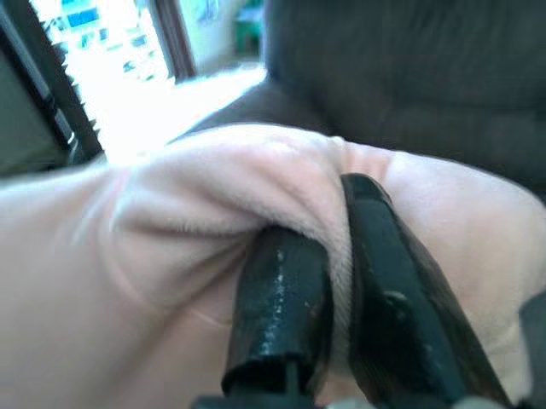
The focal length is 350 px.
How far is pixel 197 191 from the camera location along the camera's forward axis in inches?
2.88

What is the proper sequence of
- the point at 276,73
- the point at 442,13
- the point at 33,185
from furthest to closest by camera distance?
the point at 276,73, the point at 442,13, the point at 33,185

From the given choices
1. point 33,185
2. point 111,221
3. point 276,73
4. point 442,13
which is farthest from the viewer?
point 276,73

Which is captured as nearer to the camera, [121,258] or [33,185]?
[121,258]

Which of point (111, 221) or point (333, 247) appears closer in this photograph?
point (333, 247)

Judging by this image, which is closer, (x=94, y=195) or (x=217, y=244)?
(x=217, y=244)

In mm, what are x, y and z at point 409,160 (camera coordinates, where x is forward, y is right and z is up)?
(105, 42, 12)

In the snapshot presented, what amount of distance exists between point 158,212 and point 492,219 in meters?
0.076

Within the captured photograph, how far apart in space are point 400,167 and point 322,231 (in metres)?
0.049

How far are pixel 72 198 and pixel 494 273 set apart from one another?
0.117m

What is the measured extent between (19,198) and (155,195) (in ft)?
0.217

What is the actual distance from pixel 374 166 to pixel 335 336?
2.20 inches

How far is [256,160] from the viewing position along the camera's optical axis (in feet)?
0.234

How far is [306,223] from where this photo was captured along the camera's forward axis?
2.53 inches

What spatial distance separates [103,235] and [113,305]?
1.7cm

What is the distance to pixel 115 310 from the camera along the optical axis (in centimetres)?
8.1

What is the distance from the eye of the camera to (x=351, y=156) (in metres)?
0.105

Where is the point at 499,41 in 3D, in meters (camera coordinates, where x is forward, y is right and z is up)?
(0.550, 0.368, 0.253)

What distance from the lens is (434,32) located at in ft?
1.916

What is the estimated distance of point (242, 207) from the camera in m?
0.068

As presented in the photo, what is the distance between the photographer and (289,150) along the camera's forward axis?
0.243 feet

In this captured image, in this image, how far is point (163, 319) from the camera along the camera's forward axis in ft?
0.263

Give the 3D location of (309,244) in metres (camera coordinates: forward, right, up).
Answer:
(0.063, 0.007, -0.009)
